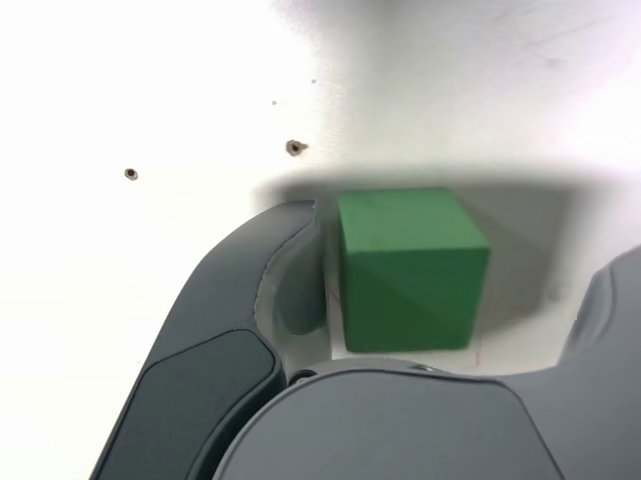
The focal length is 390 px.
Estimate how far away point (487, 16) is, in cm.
11.2
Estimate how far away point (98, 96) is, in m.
0.121
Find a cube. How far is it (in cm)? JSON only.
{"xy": [410, 268], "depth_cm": 11.1}
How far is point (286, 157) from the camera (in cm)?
13.3
